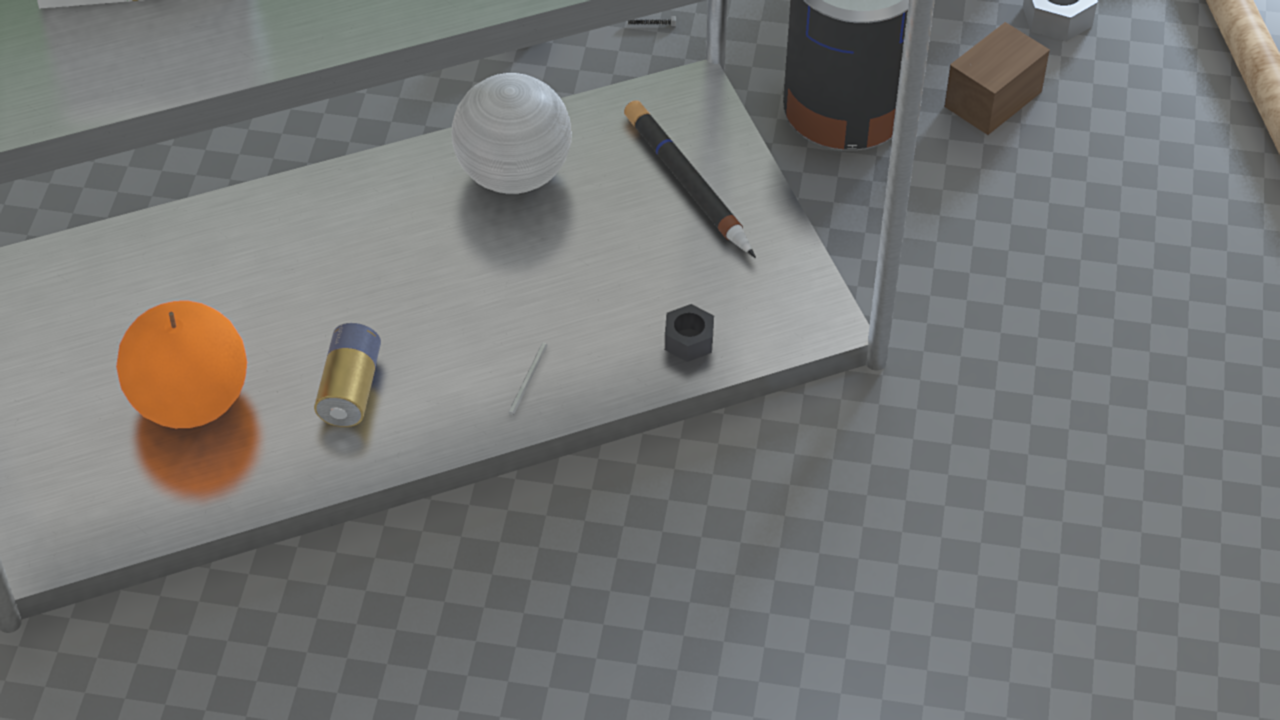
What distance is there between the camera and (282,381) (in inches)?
52.21

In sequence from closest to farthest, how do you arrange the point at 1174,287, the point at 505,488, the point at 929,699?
the point at 929,699 < the point at 505,488 < the point at 1174,287

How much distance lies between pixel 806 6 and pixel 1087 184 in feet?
0.653

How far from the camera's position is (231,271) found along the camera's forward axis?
4.509 ft

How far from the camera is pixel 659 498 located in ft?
4.271

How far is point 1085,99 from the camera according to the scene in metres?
1.487

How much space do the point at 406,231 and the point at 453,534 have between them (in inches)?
7.73

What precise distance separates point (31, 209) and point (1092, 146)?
0.612 m

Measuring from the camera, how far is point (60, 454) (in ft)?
4.248

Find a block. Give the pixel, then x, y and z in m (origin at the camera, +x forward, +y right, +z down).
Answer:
(996,78), at (1.449, 0.206, -0.163)

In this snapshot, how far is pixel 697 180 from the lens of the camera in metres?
1.404

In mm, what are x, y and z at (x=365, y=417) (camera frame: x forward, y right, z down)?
(1311, -144, 30)

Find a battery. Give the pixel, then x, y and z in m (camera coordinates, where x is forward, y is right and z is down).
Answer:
(347, 375), at (1.296, -0.151, 0.008)

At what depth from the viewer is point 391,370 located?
1.331m

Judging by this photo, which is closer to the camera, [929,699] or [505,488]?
[929,699]

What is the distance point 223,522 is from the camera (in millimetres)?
1269

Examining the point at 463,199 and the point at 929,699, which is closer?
the point at 929,699

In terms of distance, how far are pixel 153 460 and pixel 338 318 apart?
0.130 meters

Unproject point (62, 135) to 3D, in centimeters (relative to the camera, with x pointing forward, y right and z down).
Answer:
(102.3, -23.6, -9.2)
